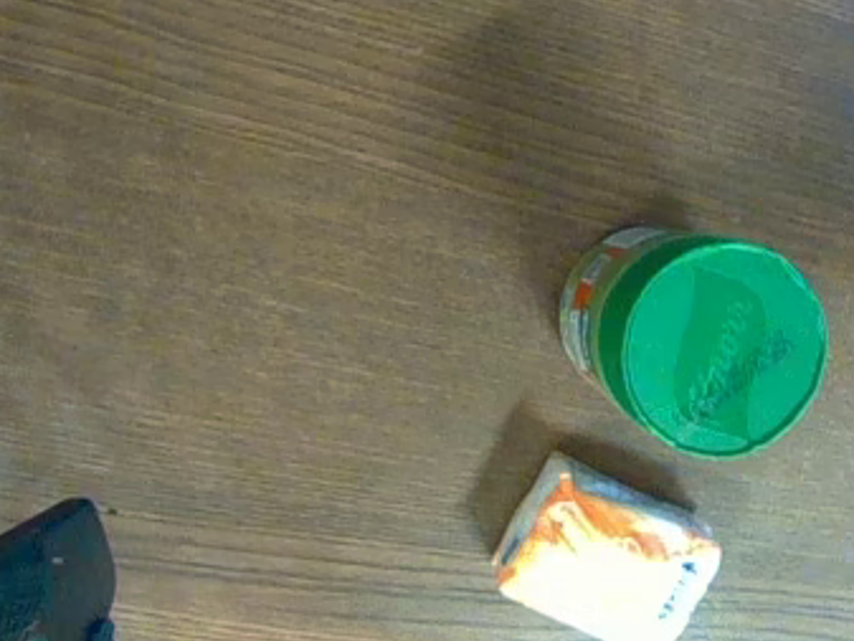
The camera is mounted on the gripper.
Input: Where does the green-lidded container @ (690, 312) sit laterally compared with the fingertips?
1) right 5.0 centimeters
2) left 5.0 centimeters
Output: 1) right 5.0 centimeters
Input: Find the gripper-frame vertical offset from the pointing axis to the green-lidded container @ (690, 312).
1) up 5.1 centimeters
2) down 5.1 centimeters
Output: 2) down 5.1 centimeters
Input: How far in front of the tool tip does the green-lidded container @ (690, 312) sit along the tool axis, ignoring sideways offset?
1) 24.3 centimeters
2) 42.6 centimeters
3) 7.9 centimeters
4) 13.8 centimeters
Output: 4) 13.8 centimeters
